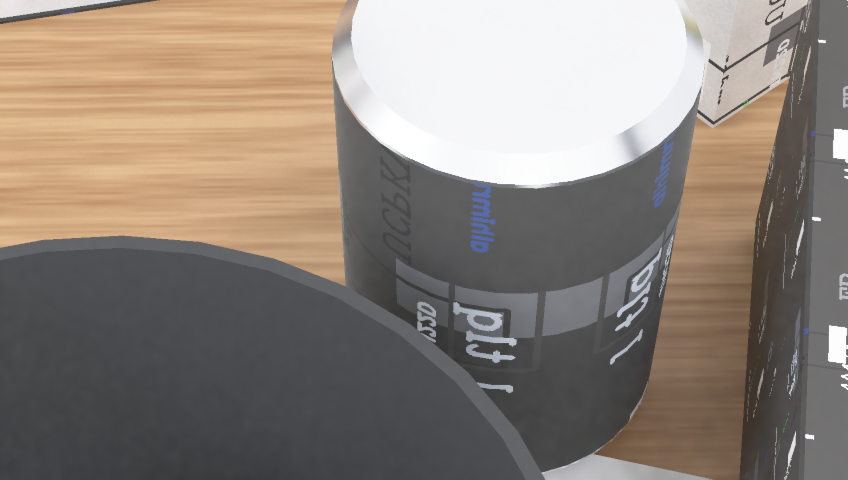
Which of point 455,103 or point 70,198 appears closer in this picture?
point 455,103

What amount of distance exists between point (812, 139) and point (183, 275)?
0.422 ft

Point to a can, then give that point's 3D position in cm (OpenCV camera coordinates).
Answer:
(520, 192), at (1.8, -0.9, 30.2)

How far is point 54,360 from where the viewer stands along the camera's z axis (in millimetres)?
328

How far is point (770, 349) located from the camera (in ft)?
1.155

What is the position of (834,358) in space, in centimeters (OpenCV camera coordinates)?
(7.4, 2.1, 29.4)

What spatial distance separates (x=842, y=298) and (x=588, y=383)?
7.1 centimetres

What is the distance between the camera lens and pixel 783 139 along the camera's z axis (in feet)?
1.269

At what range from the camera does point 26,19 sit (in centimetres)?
48.8

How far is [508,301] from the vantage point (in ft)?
1.074

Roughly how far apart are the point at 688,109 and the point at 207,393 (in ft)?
0.374

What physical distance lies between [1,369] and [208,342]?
42 millimetres

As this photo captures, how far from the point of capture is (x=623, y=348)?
1.167ft

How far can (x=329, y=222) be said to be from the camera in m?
0.437

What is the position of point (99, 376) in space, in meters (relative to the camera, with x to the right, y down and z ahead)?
(-0.067, 0.028, 0.334)

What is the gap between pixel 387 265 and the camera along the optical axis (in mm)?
336

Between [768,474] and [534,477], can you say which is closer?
[534,477]
